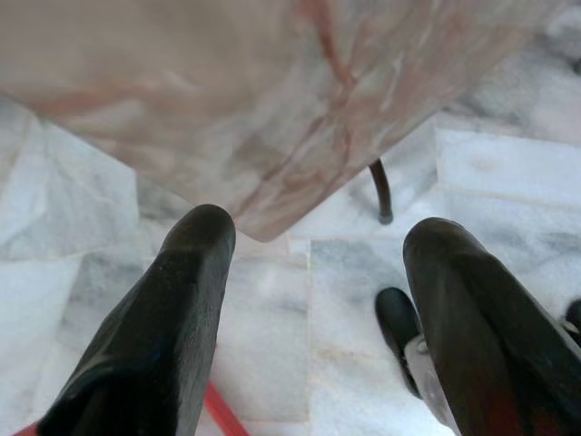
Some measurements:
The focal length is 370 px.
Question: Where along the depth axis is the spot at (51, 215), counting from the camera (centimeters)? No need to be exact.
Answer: 84

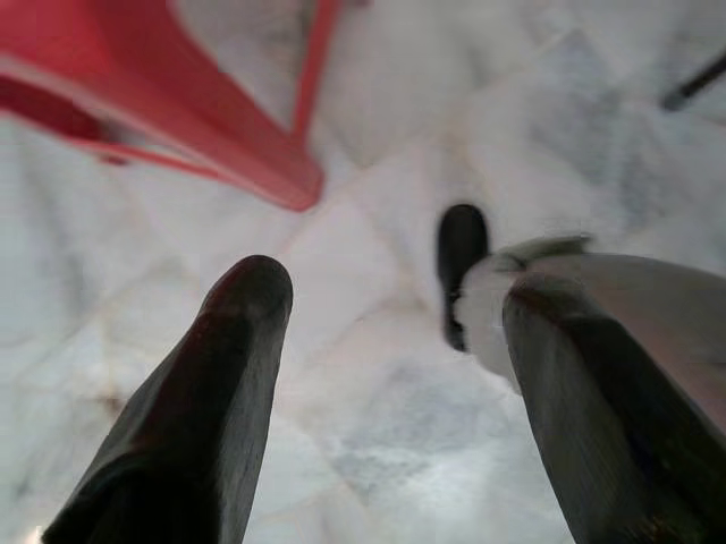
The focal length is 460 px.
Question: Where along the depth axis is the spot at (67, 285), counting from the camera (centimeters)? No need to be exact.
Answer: 67

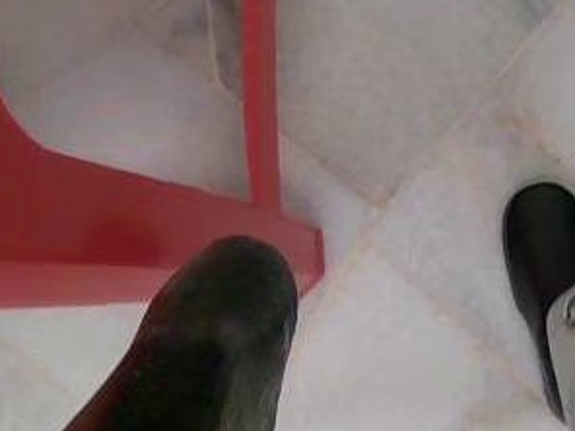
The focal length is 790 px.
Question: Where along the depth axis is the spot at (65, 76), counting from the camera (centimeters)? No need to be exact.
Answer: 68

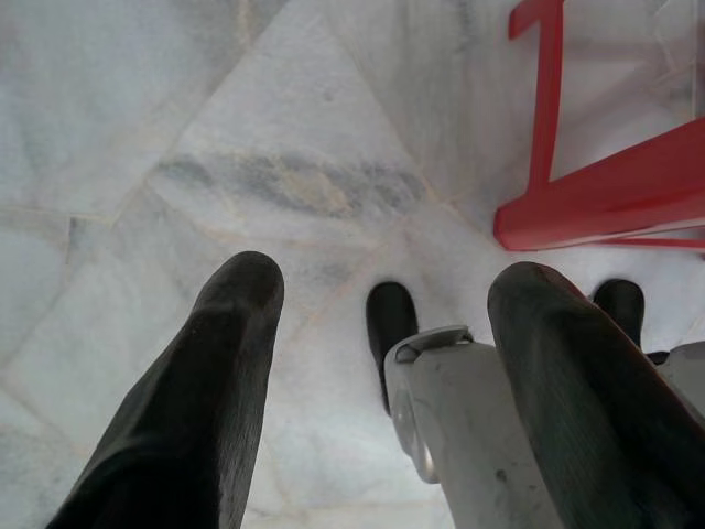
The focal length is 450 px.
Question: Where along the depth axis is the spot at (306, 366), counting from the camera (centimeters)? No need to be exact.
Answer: 64

